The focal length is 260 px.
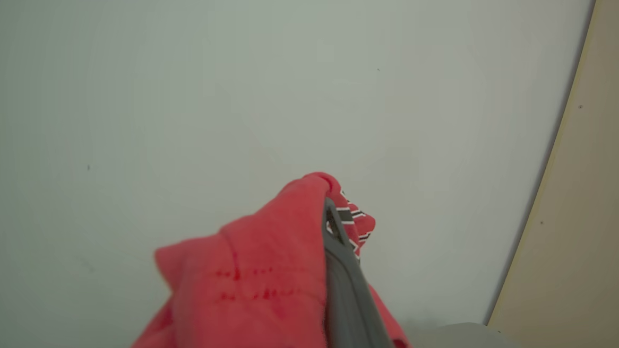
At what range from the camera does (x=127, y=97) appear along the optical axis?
1.326ft

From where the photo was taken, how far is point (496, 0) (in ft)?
1.972

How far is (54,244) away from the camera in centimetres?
39.0

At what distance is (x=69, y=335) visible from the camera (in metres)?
0.412

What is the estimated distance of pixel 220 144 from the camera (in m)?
0.468

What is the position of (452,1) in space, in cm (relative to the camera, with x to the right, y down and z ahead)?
(31.8, -38.6, 57.9)

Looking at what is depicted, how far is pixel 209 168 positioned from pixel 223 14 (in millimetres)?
257

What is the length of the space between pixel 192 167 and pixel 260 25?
0.274 meters

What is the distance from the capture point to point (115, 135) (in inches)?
15.94

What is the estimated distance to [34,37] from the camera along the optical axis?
13.70 inches

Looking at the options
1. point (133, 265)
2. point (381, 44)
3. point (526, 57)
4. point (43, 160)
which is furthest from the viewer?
point (526, 57)

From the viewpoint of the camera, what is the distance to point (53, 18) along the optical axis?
1.159ft

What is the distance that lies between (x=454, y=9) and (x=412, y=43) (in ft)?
0.432

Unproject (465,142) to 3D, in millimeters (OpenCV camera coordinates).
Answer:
(405, -83, 666)

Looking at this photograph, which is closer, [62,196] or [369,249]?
[62,196]

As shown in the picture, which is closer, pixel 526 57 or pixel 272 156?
pixel 272 156

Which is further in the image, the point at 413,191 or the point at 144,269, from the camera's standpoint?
the point at 413,191

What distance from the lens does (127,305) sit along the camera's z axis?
1.456ft

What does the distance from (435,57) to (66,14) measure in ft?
2.196

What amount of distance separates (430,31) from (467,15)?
11.4 cm

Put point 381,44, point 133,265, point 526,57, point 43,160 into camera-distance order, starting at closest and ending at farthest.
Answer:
1. point 43,160
2. point 133,265
3. point 381,44
4. point 526,57

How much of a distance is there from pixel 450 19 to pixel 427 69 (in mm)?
121

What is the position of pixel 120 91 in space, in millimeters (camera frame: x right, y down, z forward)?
(-287, -125, 399)
